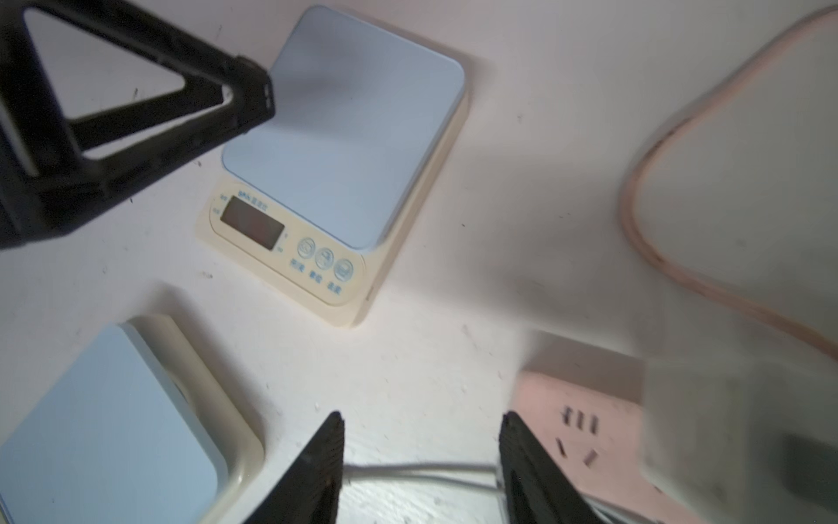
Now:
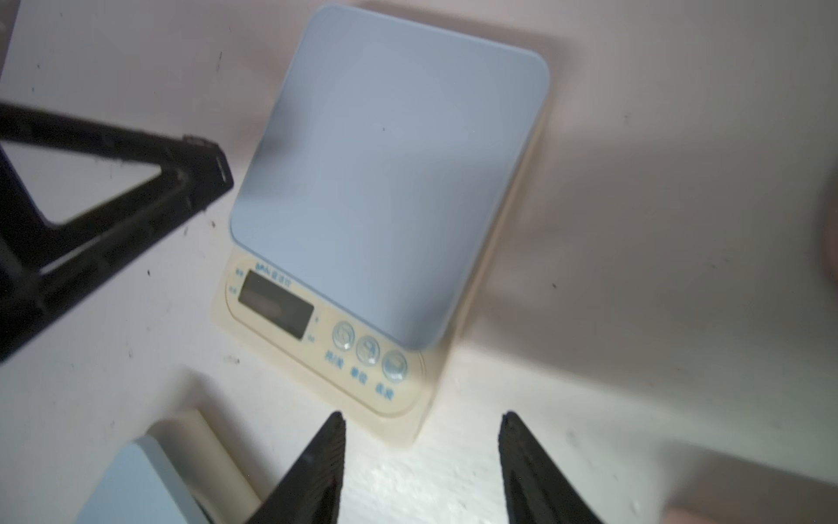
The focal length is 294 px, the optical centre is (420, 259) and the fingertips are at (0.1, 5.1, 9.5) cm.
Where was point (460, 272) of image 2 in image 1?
[397, 200]
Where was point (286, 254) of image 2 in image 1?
[268, 181]
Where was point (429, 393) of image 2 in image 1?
[367, 289]
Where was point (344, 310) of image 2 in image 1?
[311, 223]
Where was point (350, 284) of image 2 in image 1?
[316, 205]
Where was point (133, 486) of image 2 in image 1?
[113, 360]
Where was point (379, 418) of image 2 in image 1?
[327, 306]
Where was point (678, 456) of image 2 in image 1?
[530, 337]
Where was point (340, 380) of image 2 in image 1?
[300, 280]
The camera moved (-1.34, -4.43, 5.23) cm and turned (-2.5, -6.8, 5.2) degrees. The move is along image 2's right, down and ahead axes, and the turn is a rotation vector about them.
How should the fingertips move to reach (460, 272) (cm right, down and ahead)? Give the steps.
Match in image 1: (397, 200)
Lens distortion: small, but non-square pixels can throw off triangulation
Depth: about 11.9 cm
Right of the camera = (x - centre x) * depth / focal length = (460 - 420) * 11.9 / 294 = 1.6 cm
Down from the camera = (y - centre y) * depth / focal length = (272 - 259) * 11.9 / 294 = 0.5 cm
Offset = (right, down, depth) - fingertips = (1.6, 0.5, 11.9) - (0.1, 5.1, 9.5) = (1.5, -4.6, 2.4) cm
If I closed now, would that point be between the fingertips? no
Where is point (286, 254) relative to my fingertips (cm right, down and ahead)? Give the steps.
Match in image 1: (268, 181)
Lens distortion: small, but non-square pixels can throw off triangulation
Depth: about 14.3 cm
Right of the camera = (x - centre x) * depth / focal length = (286 - 420) * 14.3 / 294 = -6.5 cm
Down from the camera = (y - centre y) * depth / focal length = (254 - 259) * 14.3 / 294 = -0.2 cm
Offset = (right, down, depth) - fingertips = (-6.5, -0.2, 14.3) - (0.1, 5.1, 9.5) = (-6.6, -5.3, 4.8) cm
If I closed now, would that point be between the fingertips? no
